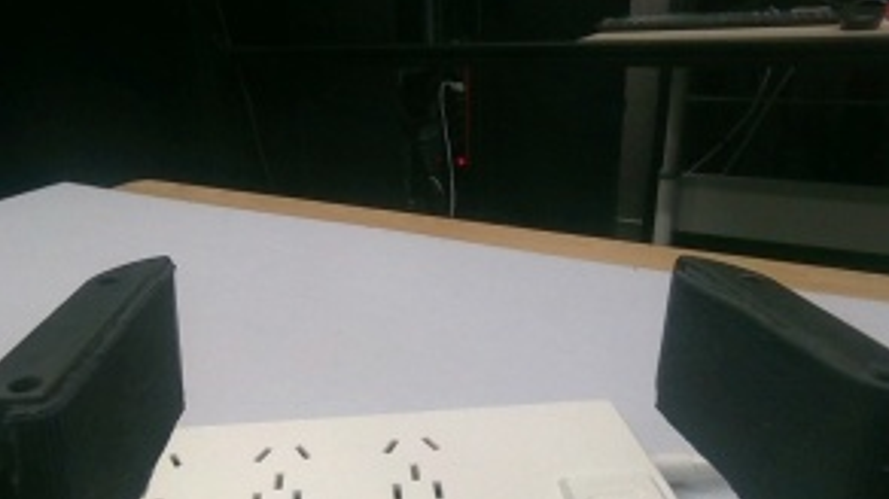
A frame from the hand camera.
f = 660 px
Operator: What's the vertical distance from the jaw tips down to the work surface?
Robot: 12.1 centimeters
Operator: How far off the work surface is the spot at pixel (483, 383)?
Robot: 0.0 centimeters
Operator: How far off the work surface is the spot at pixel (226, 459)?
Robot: 2.3 centimeters
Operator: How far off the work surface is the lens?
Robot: 16.7 centimeters
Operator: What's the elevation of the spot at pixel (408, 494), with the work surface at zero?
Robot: 2.3 centimeters
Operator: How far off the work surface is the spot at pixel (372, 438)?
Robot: 2.3 centimeters
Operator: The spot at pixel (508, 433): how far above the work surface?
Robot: 2.3 centimeters
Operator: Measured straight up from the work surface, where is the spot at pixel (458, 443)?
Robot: 2.2 centimeters
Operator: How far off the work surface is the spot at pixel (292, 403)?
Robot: 0.0 centimeters
